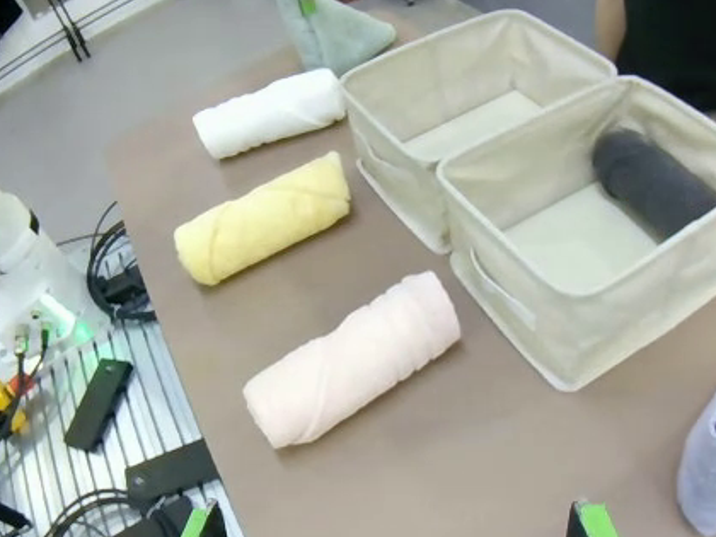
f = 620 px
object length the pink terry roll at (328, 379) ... 0.214 meters
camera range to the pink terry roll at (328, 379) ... 0.565 meters
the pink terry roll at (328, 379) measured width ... 0.074 meters
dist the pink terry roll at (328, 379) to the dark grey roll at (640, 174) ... 0.405 meters
